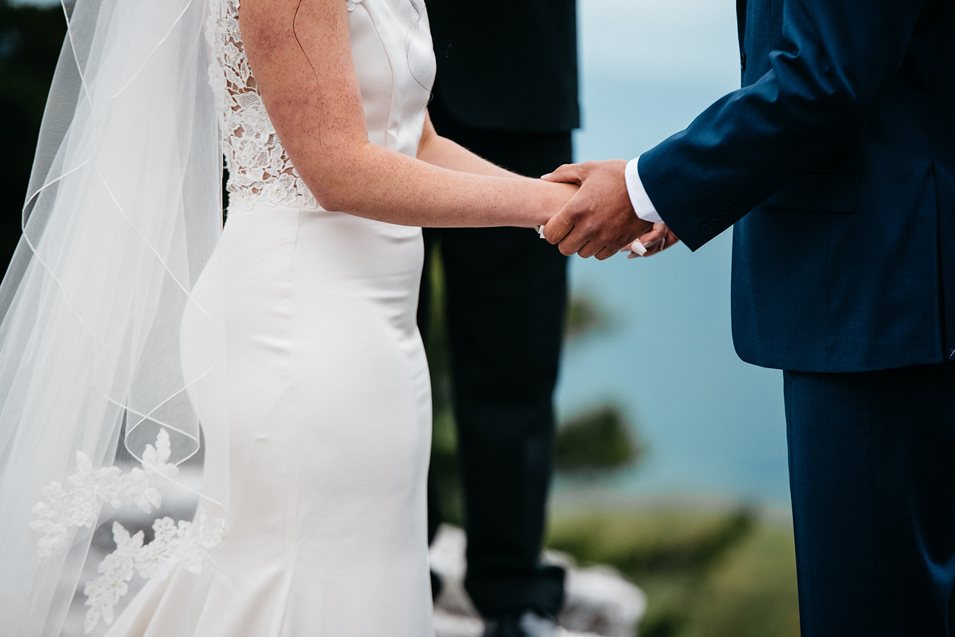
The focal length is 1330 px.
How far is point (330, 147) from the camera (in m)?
1.642
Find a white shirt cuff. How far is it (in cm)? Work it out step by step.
Location: (640, 194)
Edges: (627, 162), (652, 222)
Span in the image = sqrt((652 - 627)^2 + (222 - 162)^2) = 65 px
Actual span ≈ 9.0 cm
Distance = focal length * actual span / span in the image = 1330 * 9.0 / 65 = 184.2 cm
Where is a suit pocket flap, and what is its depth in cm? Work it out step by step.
Location: (819, 192)
Edges: (763, 201), (858, 189)
Span in the image = sqrt((858 - 763)^2 + (201 - 189)^2) = 96 px
Actual span ≈ 12.5 cm
Distance = focal length * actual span / span in the image = 1330 * 12.5 / 96 = 173.2 cm
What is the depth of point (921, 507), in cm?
176.0
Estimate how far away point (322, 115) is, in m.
1.630
